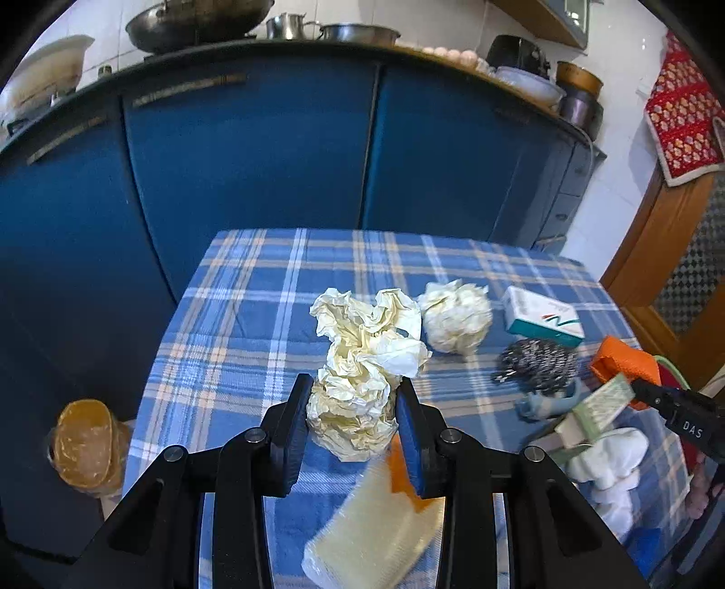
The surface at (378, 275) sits 27.0 cm from the camera.
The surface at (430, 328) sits 19.5 cm from the camera.
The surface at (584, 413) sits 11.7 cm from the camera.
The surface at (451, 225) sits 65.1 cm from the camera.
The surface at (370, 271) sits 27.4 cm from the camera.
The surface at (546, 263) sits 33.3 cm from the camera.
